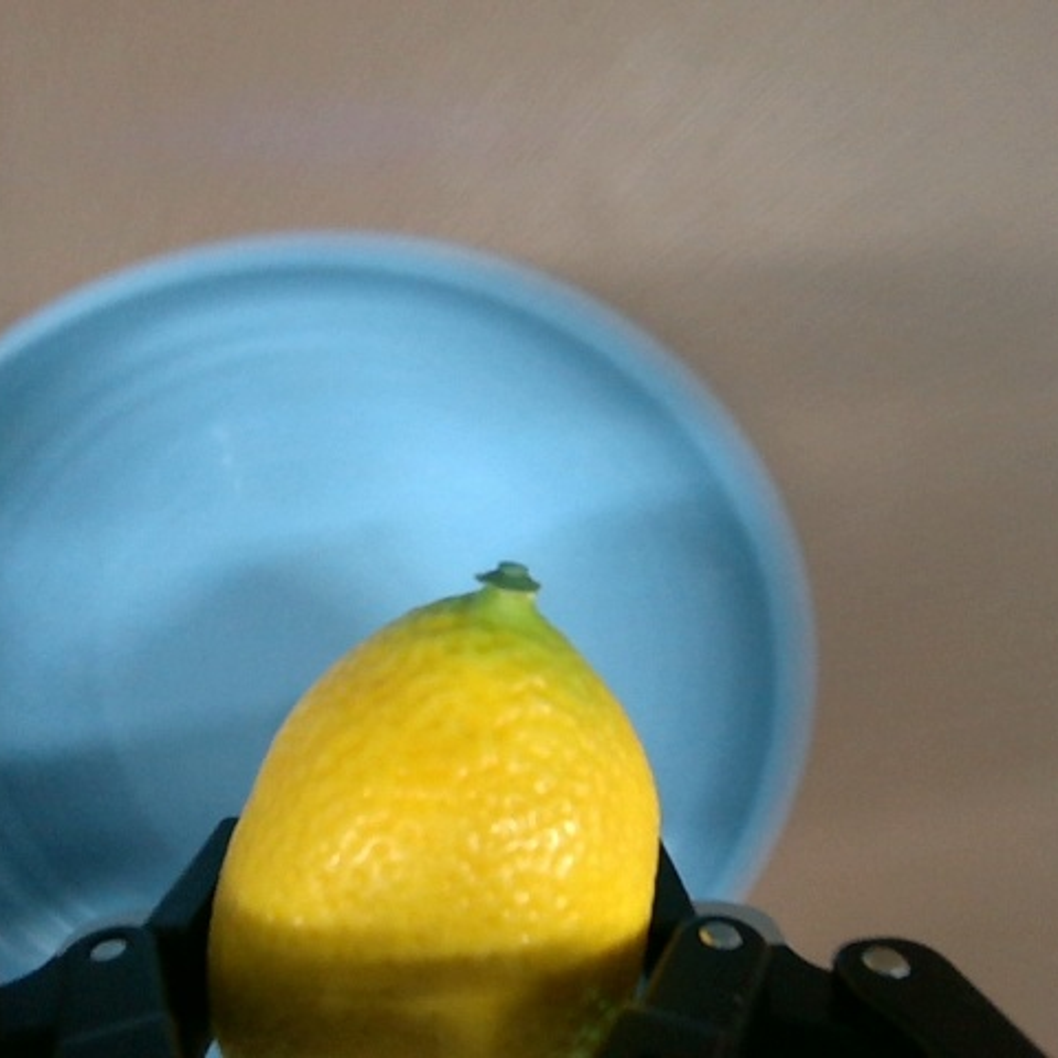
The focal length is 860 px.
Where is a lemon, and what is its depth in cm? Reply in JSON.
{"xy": [435, 882], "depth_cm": 9.6}
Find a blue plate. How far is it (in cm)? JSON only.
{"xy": [245, 450], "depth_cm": 17.7}
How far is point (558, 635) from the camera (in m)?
0.127
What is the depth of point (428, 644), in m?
0.115
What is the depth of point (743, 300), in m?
0.194
